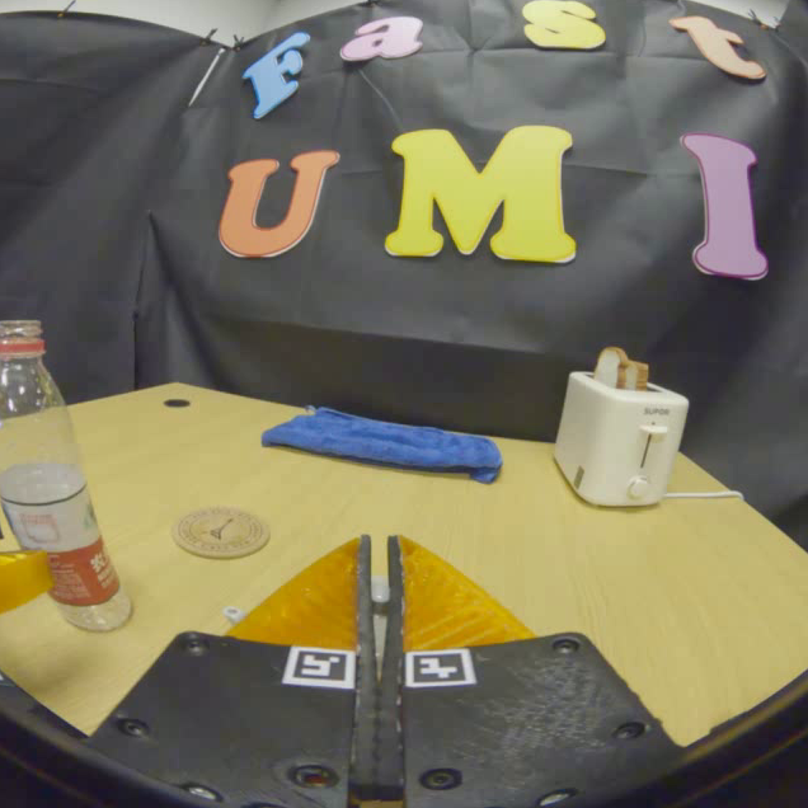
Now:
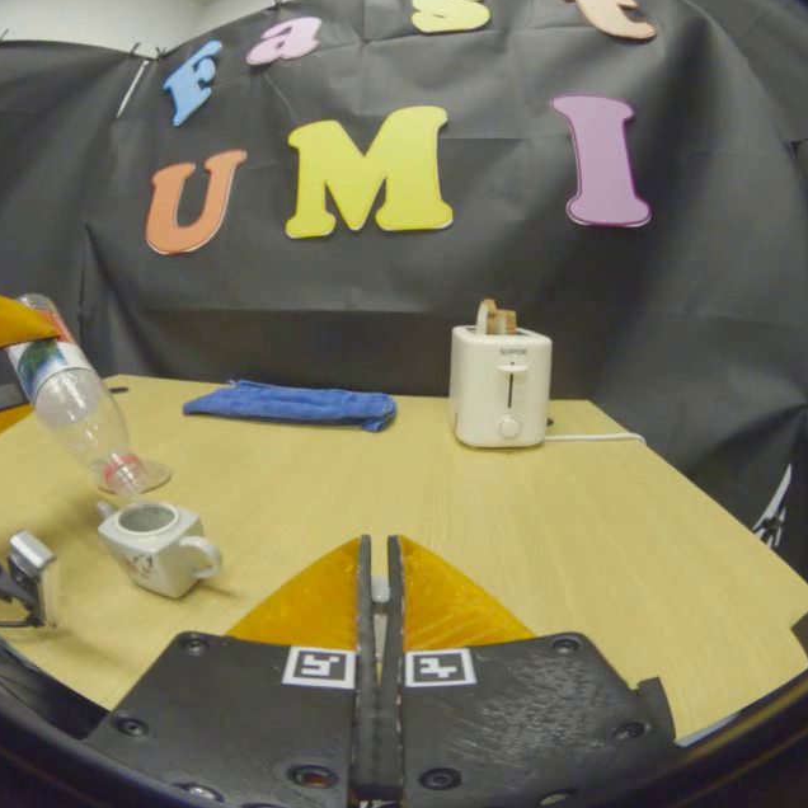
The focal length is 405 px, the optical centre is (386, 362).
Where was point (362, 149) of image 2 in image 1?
[478, 165]
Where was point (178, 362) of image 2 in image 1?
[245, 377]
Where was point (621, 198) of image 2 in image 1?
[744, 249]
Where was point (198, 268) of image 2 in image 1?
[278, 277]
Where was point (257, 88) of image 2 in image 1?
[352, 86]
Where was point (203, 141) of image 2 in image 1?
[290, 138]
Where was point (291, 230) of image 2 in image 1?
[391, 246]
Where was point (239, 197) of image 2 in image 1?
[330, 203]
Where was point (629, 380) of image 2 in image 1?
[728, 435]
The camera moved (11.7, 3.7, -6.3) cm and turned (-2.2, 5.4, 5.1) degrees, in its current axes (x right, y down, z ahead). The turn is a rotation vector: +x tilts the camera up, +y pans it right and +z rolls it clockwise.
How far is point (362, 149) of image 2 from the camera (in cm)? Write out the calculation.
Match in image 1: (478, 165)
Lens distortion: too large to triangulate
Depth by eye ≈ 72.5 cm
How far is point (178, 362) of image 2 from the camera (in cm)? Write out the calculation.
Match in image 1: (245, 377)
Lens distortion: too large to triangulate
Depth by eye ≈ 91.9 cm
